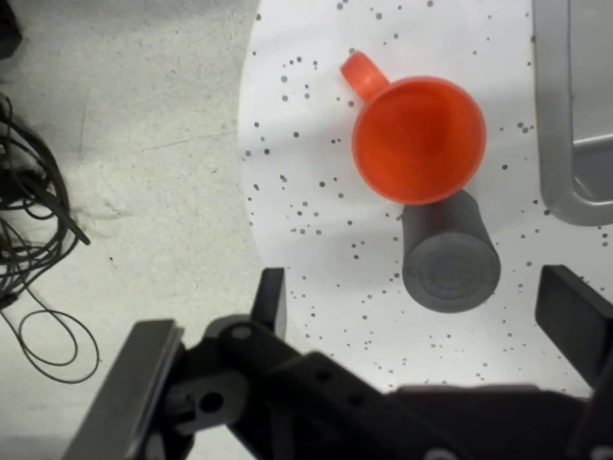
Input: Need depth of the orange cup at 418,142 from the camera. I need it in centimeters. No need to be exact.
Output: 24
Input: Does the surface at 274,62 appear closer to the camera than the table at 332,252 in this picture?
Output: Yes.
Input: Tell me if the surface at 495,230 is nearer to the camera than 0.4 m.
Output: Yes.
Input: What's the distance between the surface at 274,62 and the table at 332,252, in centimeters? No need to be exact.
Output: 11
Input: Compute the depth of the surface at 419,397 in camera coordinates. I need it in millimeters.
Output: 94
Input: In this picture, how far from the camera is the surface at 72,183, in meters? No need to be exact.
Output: 0.97
